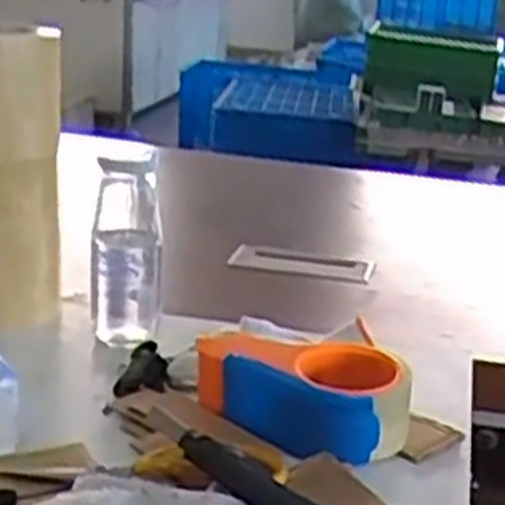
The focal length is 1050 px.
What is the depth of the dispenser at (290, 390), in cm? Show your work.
Endpoints: (197, 388), (410, 409)
Physical size ≈ 15.6 cm
Size in pixels = sqrt((410 - 197)^2 + (409 - 388)^2) = 214 px
Distance = focal length * physical size / size in pixels = 1050 * 15.6 / 214 = 76.5 cm
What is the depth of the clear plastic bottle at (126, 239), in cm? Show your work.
Endpoints: (128, 157), (124, 348)
Physical size ≈ 16.4 cm
Size in pixels = sqrt((128 - 124)^2 + (348 - 157)^2) = 191 px
Distance = focal length * physical size / size in pixels = 1050 * 16.4 / 191 = 90.2 cm
